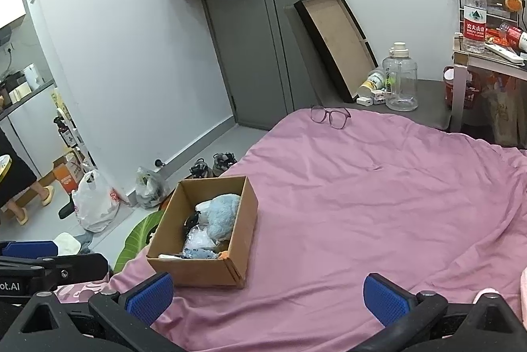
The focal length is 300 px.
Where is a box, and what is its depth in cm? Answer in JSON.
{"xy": [229, 271], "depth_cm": 45.6}
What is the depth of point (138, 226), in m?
1.392
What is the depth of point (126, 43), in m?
1.238
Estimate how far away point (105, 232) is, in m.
1.425
